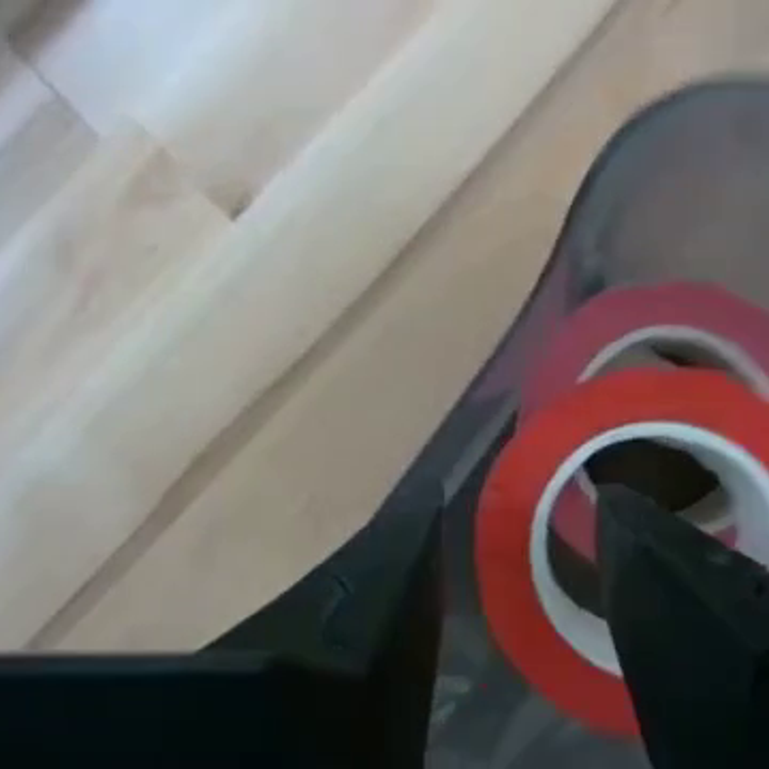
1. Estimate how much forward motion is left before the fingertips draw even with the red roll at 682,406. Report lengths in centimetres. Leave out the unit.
1.8
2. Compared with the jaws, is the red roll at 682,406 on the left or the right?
right
